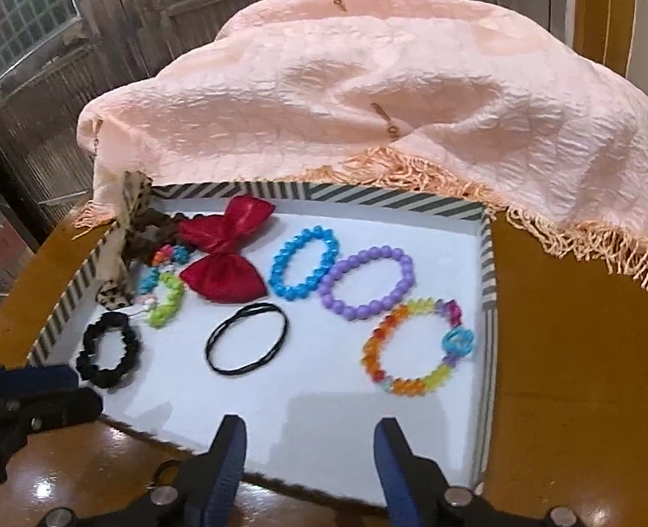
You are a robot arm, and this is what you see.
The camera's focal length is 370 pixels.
Is it the case that the spot at [282, 67] lies farther from the camera than the spot at [577, 153]? -> yes
Guess how far the spot at [477, 92] is from the lens. -> roughly 28.3 cm
From where this photo was taken, how far away is the spot at [333, 169]? -> roughly 38.1 cm
